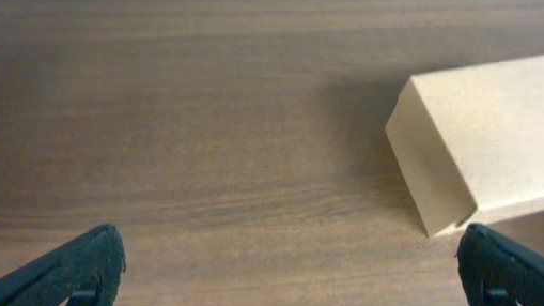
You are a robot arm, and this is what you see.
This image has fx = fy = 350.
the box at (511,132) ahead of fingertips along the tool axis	19.8 centimeters
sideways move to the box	19.1 centimeters to the right
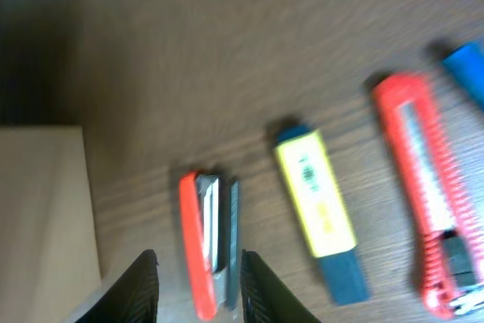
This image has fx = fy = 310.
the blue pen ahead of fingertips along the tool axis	9.3 centimeters
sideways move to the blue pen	14.2 centimeters to the right
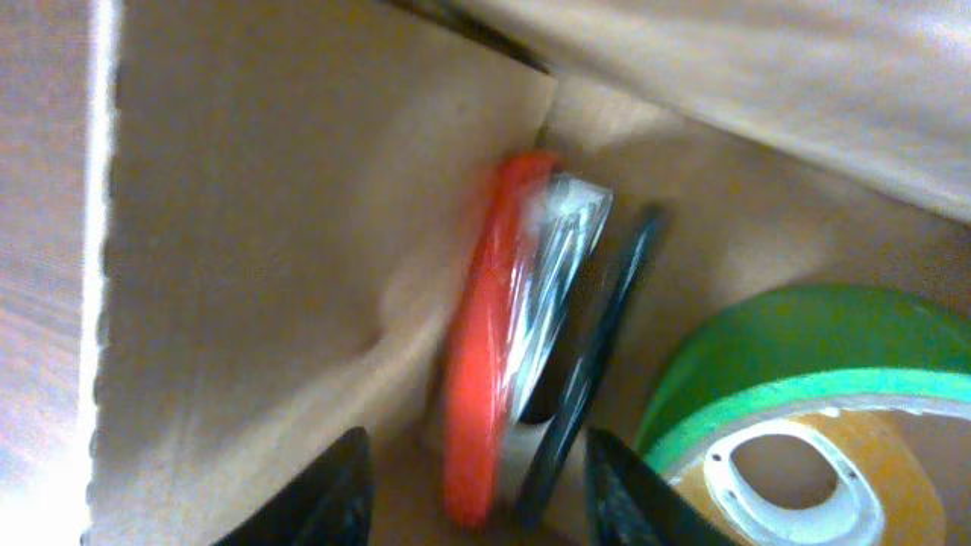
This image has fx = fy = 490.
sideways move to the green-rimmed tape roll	6.2 centimeters to the right
